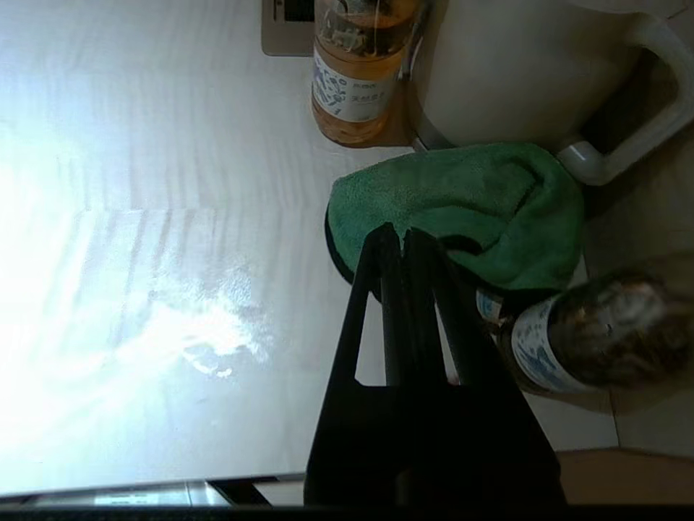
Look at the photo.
From the camera, how far is point (118, 485)? Reply in plain English.
Point (118, 485) appears at a camera distance of 12.6in.
How much depth separates point (609, 368) from point (485, 200)? Reply in plain English.
With point (609, 368) set to zero depth, point (485, 200) sits at 4.3in.
From the camera, how far is point (590, 150)? Reply in plain English.
The scene depth at point (590, 150) is 13.1in.
Distance of point (240, 178) from the lens? Reply in plain English.
Point (240, 178) is at a depth of 15.6in.
